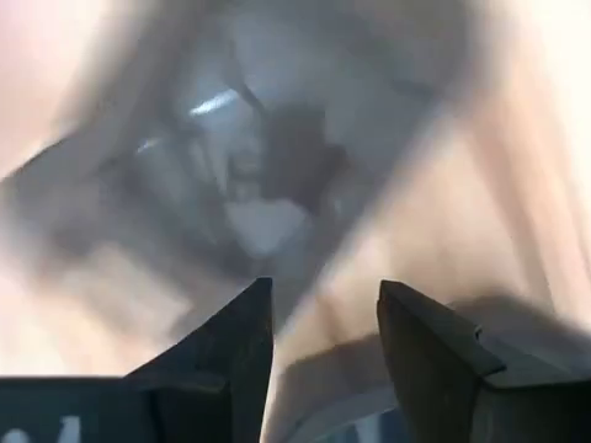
Is the separation between the smoky dark-grey basket seen at 246,160 and the tool tip below 10 cm? Write 1 for yes and 0 for no.
=> 0
